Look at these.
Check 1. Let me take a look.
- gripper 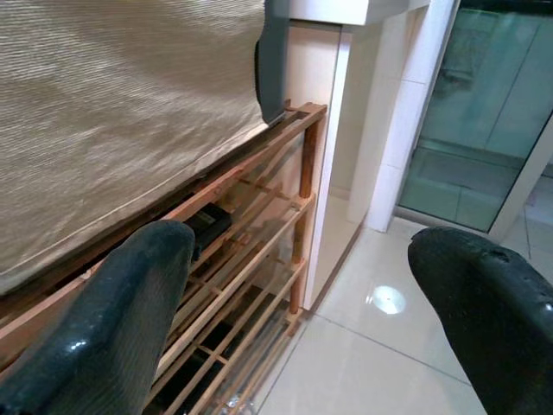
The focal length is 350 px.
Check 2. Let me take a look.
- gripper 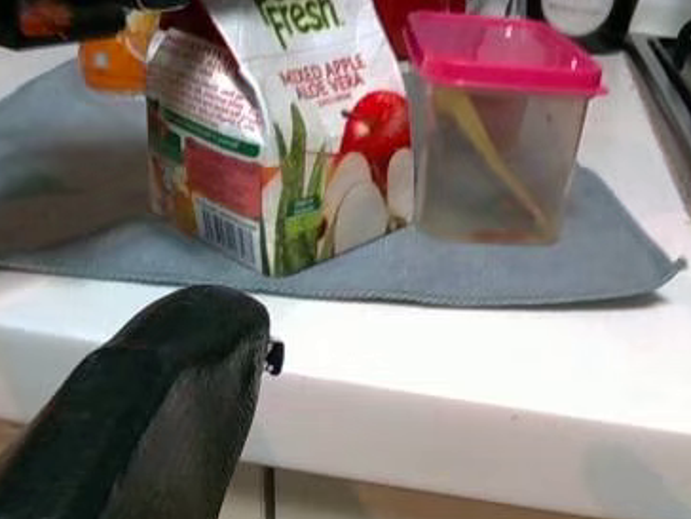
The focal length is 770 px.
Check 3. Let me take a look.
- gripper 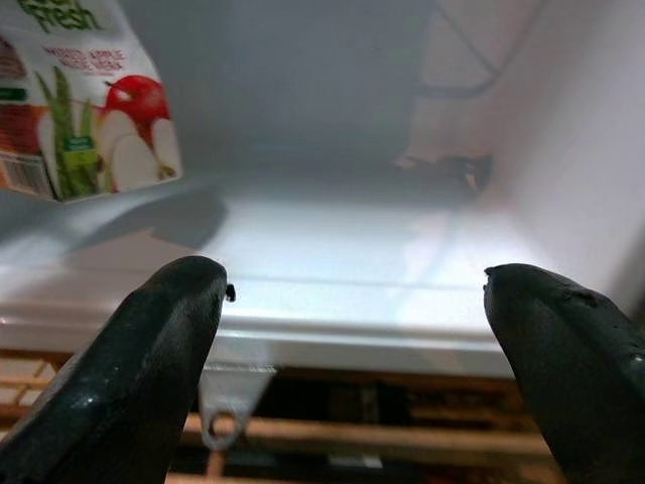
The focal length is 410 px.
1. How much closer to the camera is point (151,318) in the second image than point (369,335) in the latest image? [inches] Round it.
4 inches.
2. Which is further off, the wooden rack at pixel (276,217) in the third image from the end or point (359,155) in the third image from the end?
Point (359,155) in the third image from the end.
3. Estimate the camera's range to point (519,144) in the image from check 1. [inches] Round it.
40 inches.
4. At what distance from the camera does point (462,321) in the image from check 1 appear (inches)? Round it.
3 inches.
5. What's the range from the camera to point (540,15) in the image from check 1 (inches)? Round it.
34 inches.
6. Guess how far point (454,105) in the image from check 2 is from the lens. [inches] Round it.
10 inches.
